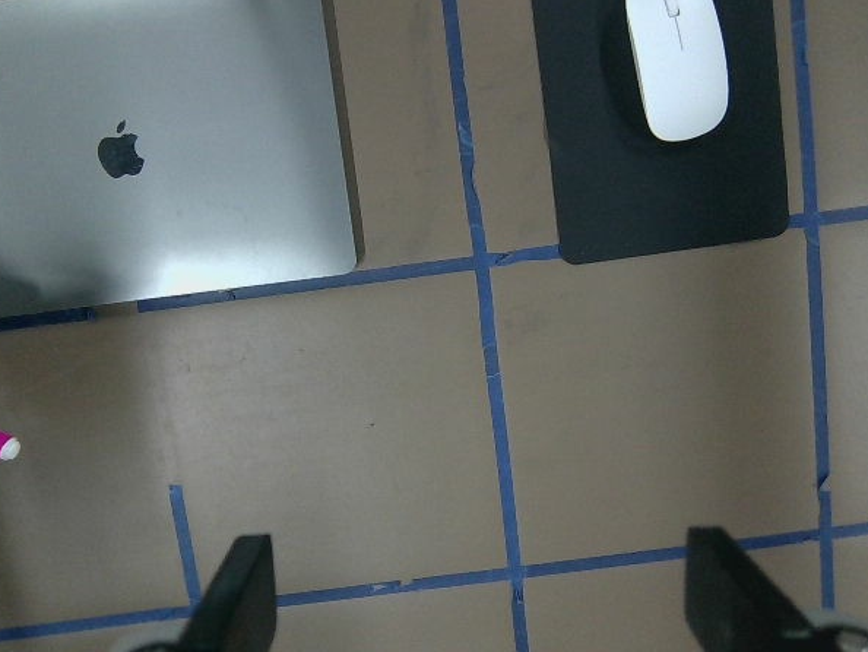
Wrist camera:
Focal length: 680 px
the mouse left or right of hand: Right
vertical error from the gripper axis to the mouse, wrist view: Up 7.7 inches
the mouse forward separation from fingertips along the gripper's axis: 12.2 inches
